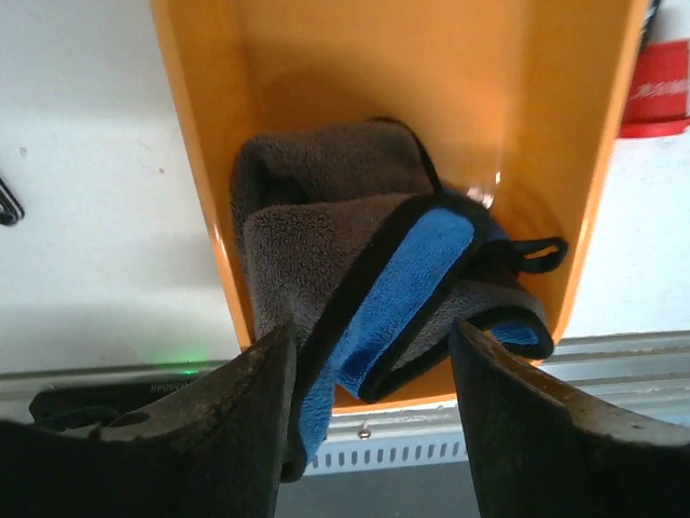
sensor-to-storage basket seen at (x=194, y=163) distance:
16 centimetres
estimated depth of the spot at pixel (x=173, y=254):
24 centimetres
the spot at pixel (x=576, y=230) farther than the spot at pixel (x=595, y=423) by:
12 centimetres
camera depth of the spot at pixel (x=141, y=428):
7 centimetres
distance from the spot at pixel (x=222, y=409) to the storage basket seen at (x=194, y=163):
10 centimetres
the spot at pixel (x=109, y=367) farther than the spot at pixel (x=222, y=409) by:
20 centimetres
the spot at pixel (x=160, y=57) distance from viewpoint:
19 centimetres
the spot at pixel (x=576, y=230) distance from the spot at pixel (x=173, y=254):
21 centimetres
